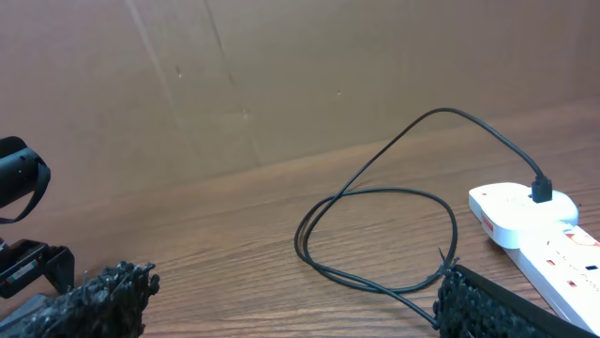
[request] Relative to the gripper, is the black plug at pixel (542,184) on the left?
[a] No [b] Yes
[reply] [a] No
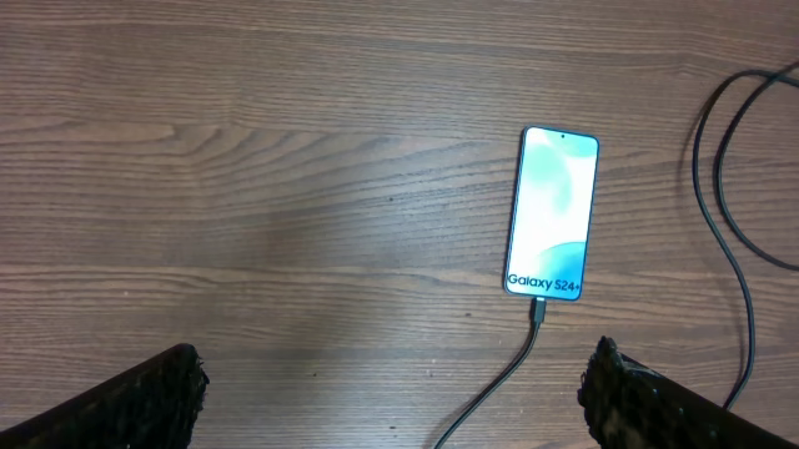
[request] Relative to the gripper, is the phone at pixel (547,242) on the left?
[a] No [b] Yes
[reply] [a] No
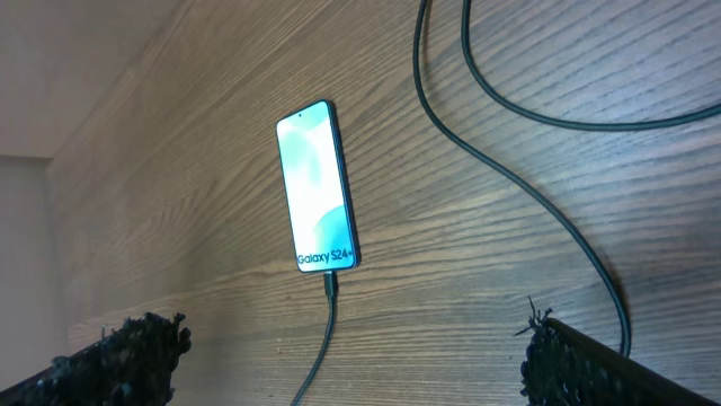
[request] Relative to the gripper, is the phone at pixel (309,134) on the left?
[a] No [b] Yes
[reply] [b] Yes
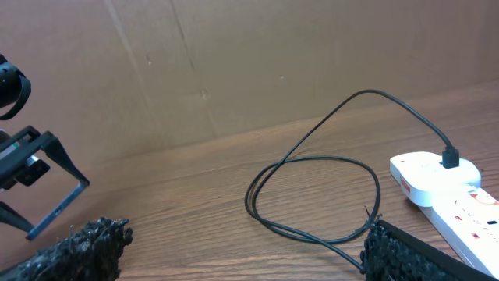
[request] Relative to the gripper, is the black plug at pixel (451,153) on the left?
[a] No [b] Yes
[reply] [a] No
